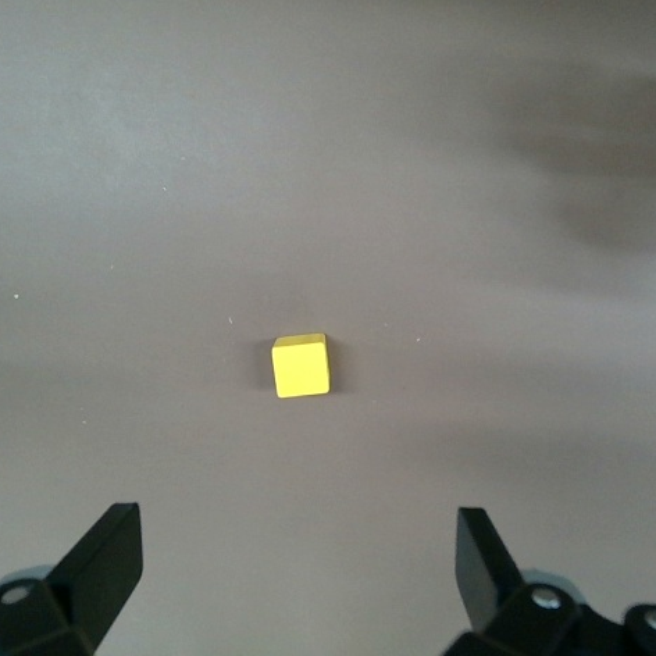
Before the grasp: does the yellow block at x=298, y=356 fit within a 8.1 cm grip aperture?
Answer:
Yes
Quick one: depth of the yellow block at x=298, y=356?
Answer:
Around 0.504 m
